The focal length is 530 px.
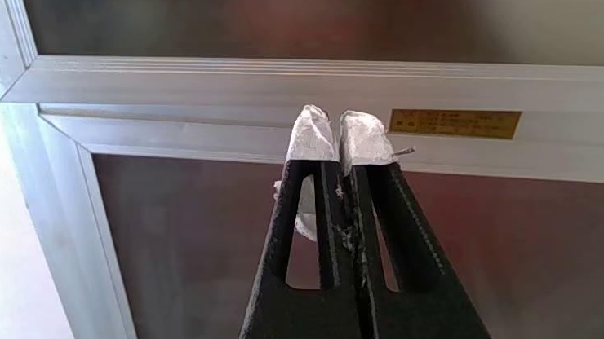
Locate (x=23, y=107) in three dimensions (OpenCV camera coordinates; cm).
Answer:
(-20.8, -4.6, 38.1)

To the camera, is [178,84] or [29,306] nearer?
[178,84]

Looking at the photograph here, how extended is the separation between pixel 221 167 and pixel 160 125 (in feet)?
0.185

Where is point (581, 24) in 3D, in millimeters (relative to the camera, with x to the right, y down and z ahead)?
(179, -93, 334)

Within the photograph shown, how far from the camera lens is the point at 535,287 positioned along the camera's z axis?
0.471 m

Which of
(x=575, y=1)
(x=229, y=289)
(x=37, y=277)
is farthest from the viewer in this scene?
(x=37, y=277)

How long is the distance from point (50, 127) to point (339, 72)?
0.221 meters

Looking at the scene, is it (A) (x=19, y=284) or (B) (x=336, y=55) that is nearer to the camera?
(B) (x=336, y=55)

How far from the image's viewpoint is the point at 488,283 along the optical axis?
0.470 meters

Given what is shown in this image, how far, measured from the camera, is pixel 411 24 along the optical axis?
1.117 ft

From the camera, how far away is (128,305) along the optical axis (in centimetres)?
52.6

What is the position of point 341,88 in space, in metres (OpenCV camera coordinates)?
(0.025, -0.054, 0.348)

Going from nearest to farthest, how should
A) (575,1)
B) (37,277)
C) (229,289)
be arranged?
(575,1), (229,289), (37,277)

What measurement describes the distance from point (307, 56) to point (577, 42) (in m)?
0.177

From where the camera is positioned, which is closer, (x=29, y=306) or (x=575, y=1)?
(x=575, y=1)

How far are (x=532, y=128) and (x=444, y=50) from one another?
81 millimetres

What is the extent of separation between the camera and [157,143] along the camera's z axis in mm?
386

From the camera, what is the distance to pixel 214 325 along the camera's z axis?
0.535 m

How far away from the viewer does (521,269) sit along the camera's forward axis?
455 millimetres

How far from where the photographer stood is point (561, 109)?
34.7 centimetres

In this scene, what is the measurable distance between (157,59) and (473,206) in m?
0.261

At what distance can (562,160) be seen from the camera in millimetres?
372

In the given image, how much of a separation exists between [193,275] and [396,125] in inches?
9.60
